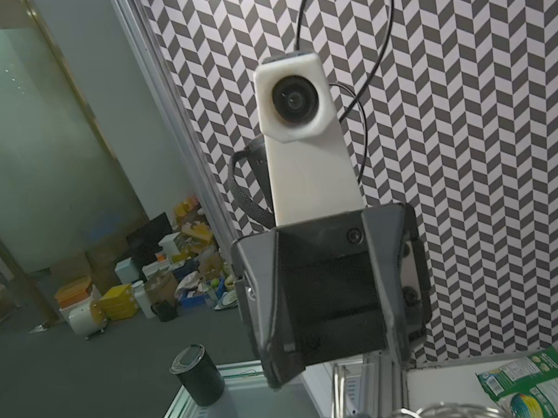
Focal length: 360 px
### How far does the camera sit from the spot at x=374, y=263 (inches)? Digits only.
6.1

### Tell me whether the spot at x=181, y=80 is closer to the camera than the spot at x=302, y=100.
No.

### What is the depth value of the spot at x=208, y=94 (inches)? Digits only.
24.4

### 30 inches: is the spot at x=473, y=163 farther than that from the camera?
No.

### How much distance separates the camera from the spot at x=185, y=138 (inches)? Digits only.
25.7

